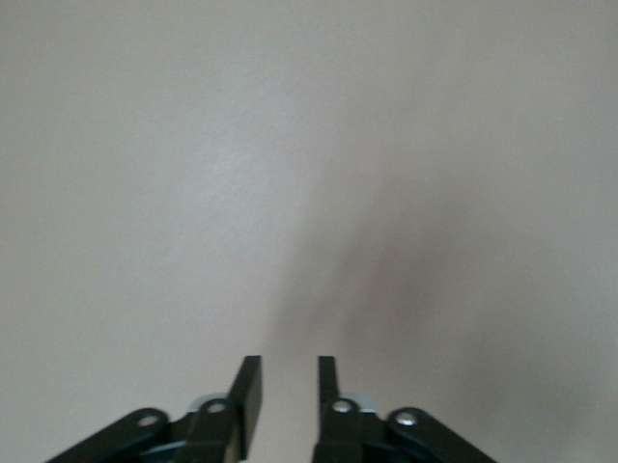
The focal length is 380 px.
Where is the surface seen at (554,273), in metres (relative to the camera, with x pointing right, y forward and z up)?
(0.189, 0.289, -0.029)

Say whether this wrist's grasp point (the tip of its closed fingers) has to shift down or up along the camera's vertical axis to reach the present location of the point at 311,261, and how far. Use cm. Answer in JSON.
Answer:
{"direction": "up", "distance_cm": 4.3}

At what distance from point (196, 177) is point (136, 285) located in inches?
3.59

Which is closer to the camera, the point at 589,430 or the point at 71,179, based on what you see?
the point at 71,179

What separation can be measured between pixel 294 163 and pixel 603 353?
288 mm

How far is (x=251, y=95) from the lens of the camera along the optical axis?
0.26 m

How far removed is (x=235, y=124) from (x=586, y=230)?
276mm

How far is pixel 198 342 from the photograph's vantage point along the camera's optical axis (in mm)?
279

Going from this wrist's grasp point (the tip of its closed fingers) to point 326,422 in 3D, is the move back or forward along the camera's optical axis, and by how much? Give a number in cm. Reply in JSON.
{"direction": "back", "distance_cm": 5.4}

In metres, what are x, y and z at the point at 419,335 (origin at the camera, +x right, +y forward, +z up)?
(0.083, 0.289, -0.077)

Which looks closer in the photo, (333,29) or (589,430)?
(333,29)

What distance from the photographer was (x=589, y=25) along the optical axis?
10.36 inches

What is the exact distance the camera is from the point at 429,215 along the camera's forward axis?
0.918 feet

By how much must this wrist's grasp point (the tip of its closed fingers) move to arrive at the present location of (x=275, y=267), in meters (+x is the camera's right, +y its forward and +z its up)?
(-0.016, 0.112, 0.039)

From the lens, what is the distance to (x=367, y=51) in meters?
0.26

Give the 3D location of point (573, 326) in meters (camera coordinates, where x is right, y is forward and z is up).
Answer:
(0.207, 0.294, -0.072)

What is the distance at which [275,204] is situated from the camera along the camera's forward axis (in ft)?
0.89

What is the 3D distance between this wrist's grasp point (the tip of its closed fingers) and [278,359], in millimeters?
125

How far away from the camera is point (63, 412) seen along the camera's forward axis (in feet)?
0.92

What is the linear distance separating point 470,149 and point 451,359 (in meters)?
0.16

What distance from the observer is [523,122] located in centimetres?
27.2

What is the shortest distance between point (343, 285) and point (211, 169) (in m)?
0.13

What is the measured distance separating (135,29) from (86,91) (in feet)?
0.18

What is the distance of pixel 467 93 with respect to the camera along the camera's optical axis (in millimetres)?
266
